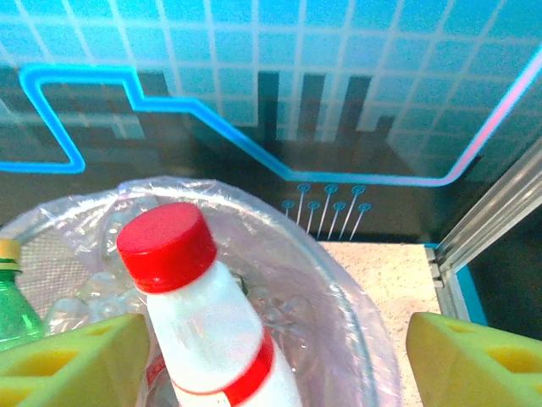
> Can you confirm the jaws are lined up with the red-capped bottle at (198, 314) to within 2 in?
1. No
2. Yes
2
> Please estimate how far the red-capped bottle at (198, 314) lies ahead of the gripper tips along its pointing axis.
1.2 cm
